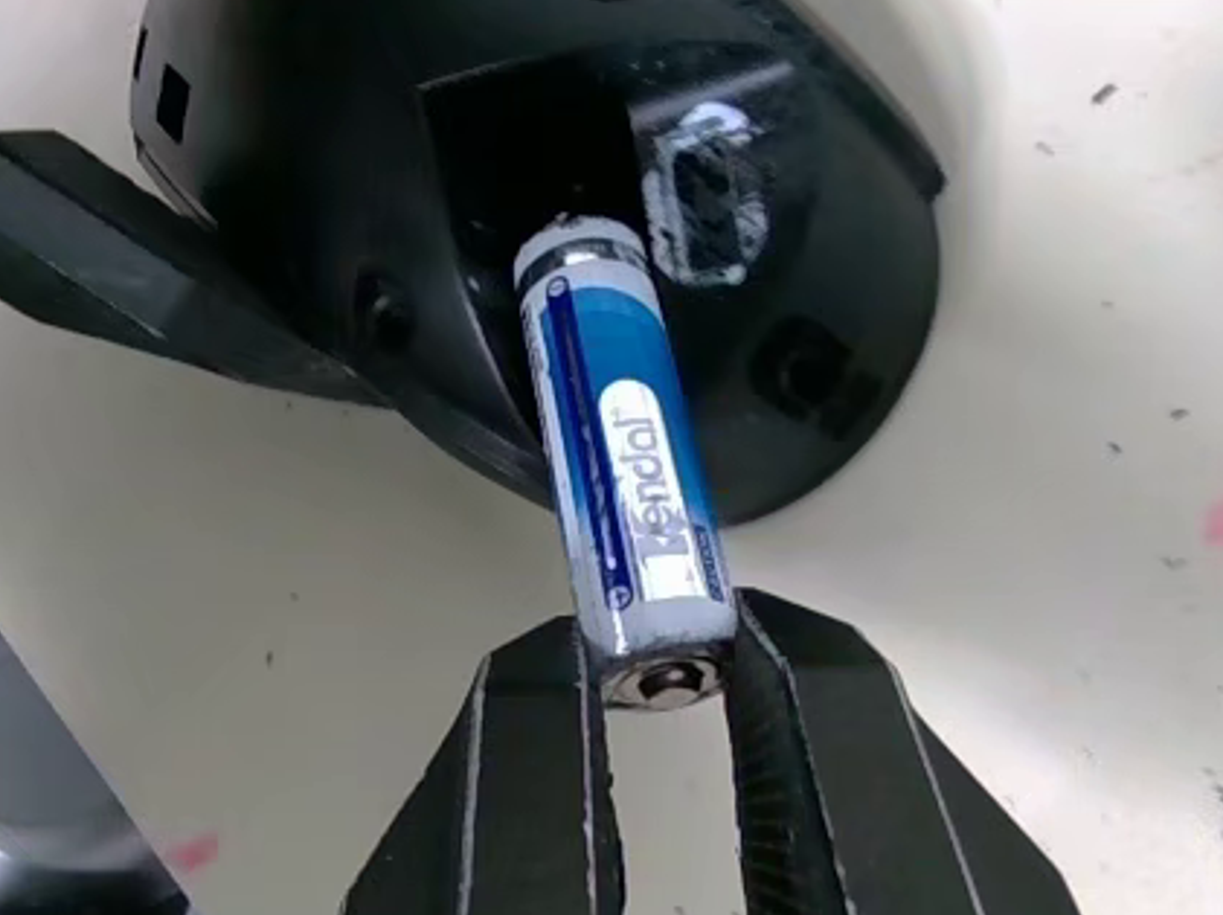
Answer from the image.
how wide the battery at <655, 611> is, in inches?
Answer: 0.5 inches
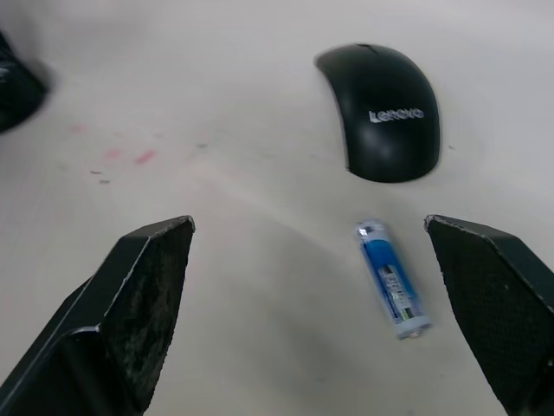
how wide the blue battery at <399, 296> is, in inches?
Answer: 0.5 inches
